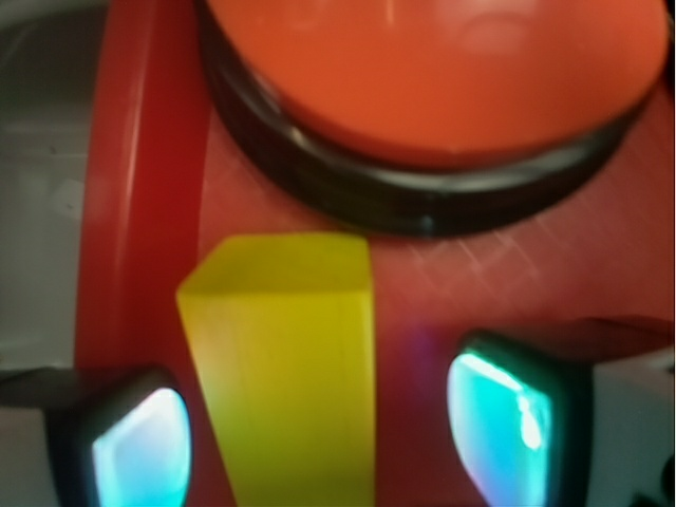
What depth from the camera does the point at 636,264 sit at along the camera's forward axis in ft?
0.217

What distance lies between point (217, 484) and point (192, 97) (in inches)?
3.25

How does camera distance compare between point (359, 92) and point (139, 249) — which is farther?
point (139, 249)

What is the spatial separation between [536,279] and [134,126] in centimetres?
8.1

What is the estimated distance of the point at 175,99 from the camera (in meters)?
0.066

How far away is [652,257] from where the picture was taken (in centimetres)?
6.6

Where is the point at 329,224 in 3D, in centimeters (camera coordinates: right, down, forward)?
(0.2, -0.7, 7.2)

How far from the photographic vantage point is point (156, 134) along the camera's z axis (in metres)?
0.064

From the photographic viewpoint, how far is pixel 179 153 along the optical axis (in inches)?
2.68

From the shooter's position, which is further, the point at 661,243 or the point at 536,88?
the point at 661,243

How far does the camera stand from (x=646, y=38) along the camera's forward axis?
37mm

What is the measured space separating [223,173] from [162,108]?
0.017 metres

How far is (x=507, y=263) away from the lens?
68 millimetres

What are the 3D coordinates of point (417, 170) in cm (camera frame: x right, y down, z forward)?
(1.3, -1.2, 4.7)

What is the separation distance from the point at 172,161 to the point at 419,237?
4.9 cm

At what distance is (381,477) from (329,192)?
60 millimetres

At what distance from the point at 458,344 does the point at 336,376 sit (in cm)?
2.8

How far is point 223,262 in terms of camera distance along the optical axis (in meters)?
0.062

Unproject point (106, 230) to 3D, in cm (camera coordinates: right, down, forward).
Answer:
(-3.8, -0.5, 6.1)

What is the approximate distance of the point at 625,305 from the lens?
0.219 ft
